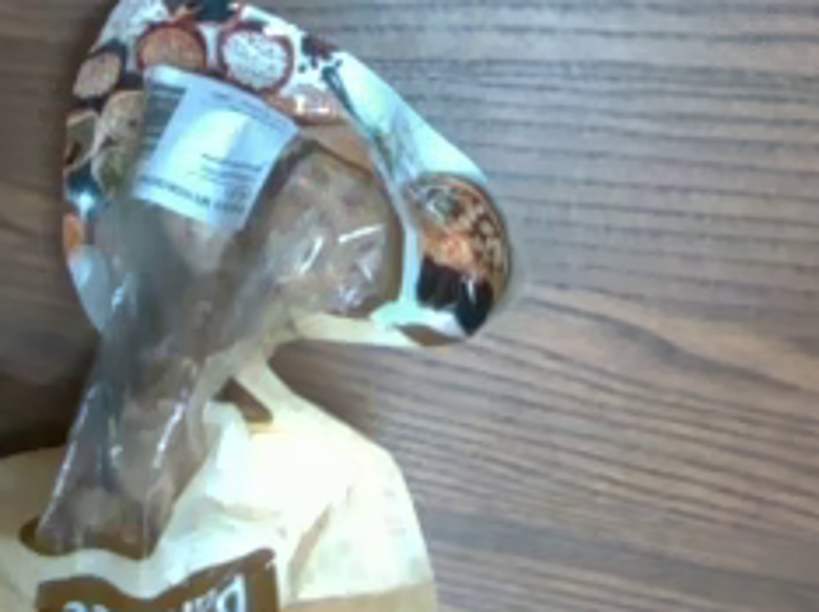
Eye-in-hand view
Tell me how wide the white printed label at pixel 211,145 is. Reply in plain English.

Roughly 3.4 cm.

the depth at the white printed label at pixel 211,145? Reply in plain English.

The depth is 29.0 cm.

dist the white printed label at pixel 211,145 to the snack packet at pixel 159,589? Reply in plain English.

roughly 11.4 cm

